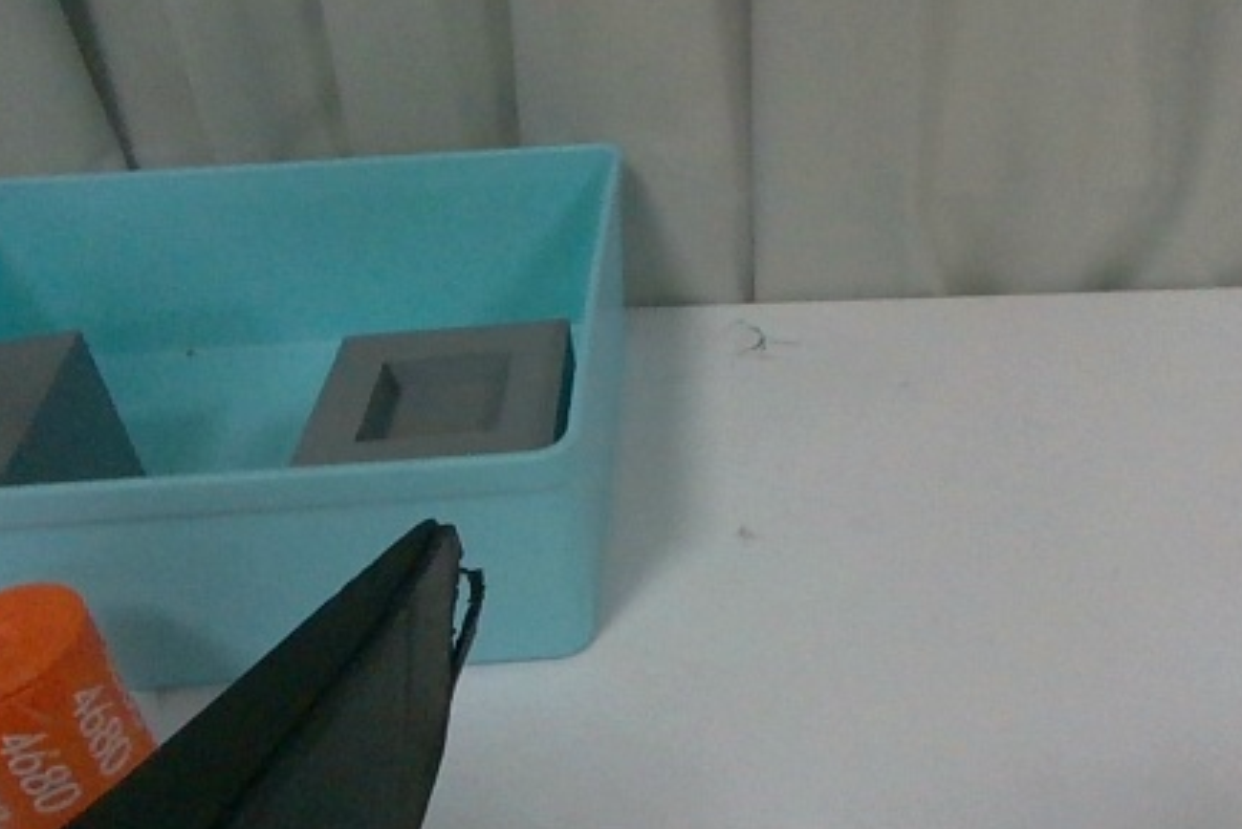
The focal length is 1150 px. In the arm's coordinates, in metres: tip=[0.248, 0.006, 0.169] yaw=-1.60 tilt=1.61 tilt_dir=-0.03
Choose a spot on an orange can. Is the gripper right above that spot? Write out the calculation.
Orange can: at (15, 689)
Spot straight below the gripper: below the image
Gap right in the image ~ -0.223 m
Gap up in the image ~ 0.142 m
Image right, in the arm's axes = (cos(yaw), sin(yaw)) = (cos(-1.60), sin(-1.60)) = (-0.029, -1.000)
Image up, in the arm's axes = (-sin(yaw), cos(yaw)) = (1.000, -0.029)
Move = gap right * image right + gap up * image up = -0.223 * (-0.029, -1.000) + 0.142 * (1.000, -0.029) = (0.148, 0.219) m
Target = tip + move = (0.248, 0.006) + (0.148, 0.219) = (0.396, 0.225) m
Distance to move = sqrt(0.148**2 + 0.219**2) = 0.264 m
Lined up (within 0.02 m)? 0.264 >= 0.02, so no
